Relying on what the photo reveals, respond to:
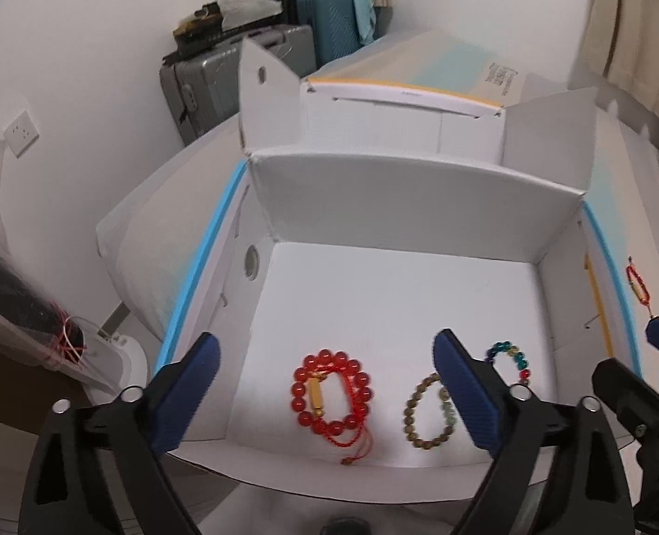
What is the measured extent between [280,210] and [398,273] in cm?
13.9

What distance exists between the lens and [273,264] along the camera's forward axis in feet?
1.020

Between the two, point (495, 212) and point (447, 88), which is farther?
point (447, 88)

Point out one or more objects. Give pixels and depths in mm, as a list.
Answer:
- box (421,188): 238 mm

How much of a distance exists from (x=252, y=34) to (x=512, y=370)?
95.7 centimetres

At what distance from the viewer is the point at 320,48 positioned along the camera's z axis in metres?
0.762

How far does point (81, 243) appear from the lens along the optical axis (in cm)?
63.9

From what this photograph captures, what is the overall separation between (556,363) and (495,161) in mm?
331

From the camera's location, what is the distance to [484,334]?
0.253 m

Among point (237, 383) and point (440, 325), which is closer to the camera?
point (237, 383)

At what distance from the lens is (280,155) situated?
0.229 m

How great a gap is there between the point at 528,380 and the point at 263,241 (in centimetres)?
30.7

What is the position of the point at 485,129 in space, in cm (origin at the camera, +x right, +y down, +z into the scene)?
(25.7, -22.5, 38.1)

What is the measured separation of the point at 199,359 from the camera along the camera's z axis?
0.288ft

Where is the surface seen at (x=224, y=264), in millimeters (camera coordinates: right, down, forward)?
(-78, -2, 205)

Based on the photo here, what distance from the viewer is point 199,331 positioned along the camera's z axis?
17.3cm

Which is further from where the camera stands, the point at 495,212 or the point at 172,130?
the point at 172,130

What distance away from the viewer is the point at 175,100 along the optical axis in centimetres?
63.4
